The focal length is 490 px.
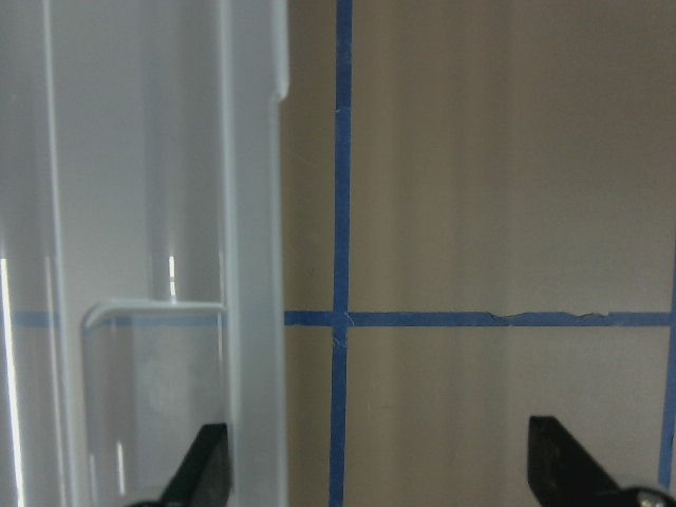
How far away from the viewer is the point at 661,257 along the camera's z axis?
13.43 inches

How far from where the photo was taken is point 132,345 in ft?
1.045

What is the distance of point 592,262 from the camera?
13.29 inches

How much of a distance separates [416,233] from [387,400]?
0.378 ft

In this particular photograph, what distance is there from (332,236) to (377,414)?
0.126 metres

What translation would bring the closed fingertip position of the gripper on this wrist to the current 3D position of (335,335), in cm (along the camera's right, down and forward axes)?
(-1.5, -0.3, 16.8)

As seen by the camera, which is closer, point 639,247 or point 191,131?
point 191,131

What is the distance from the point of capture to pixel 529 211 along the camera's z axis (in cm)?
33.1

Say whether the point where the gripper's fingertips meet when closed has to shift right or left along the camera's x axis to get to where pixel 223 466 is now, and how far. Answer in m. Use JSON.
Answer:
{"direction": "left", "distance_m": 0.044}

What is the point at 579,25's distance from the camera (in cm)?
32.2

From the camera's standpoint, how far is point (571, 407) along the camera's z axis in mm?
346

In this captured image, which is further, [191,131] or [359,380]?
[359,380]

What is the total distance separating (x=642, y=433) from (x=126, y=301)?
0.370 m

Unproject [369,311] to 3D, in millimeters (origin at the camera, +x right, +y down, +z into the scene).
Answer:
(19, 38, 328)

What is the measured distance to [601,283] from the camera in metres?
0.339

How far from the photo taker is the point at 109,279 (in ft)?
1.030

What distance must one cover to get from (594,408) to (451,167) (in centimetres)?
19.9

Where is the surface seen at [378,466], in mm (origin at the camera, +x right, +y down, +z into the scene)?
(26, 147, 338)

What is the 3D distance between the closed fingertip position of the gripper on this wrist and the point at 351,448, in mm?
191

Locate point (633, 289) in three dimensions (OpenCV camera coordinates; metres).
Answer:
(0.204, 0.025, 0.342)

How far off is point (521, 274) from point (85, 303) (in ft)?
0.944

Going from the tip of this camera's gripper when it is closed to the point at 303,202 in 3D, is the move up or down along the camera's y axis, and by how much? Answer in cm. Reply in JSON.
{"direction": "up", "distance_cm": 9.1}

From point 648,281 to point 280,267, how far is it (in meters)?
0.255

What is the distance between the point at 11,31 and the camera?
11.65 inches

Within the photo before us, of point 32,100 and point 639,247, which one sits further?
point 639,247
